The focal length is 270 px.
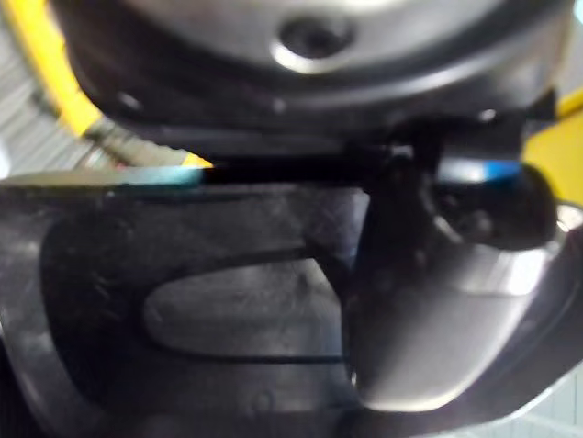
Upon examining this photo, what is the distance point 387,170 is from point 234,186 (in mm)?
47

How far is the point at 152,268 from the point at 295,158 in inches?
2.94

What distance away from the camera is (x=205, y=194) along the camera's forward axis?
89 millimetres

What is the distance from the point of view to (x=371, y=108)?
0.049 metres

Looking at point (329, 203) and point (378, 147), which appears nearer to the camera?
point (378, 147)

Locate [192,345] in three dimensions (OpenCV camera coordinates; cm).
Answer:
(-4.4, 5.6, 12.1)

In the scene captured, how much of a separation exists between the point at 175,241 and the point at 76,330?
0.197 feet

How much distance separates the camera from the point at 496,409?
134 millimetres

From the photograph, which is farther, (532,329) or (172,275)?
(532,329)

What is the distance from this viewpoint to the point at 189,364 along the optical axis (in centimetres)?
12.5

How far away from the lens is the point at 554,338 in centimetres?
13.3

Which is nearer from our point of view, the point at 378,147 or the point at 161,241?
the point at 378,147

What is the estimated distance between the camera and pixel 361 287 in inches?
2.80

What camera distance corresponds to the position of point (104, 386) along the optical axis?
123 millimetres

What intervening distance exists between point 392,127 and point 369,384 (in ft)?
0.212

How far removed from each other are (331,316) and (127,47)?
10.7 cm

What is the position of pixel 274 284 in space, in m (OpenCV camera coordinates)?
(-0.007, 0.026, 0.109)

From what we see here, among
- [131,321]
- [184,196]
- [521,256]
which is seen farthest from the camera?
[131,321]

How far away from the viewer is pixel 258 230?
0.100 metres

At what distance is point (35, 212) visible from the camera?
9.4 centimetres

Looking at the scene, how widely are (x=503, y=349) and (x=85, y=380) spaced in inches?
7.97

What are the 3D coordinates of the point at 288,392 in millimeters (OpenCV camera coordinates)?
(-1, 83, 128)

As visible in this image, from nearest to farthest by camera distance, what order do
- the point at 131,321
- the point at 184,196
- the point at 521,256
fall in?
the point at 521,256, the point at 184,196, the point at 131,321
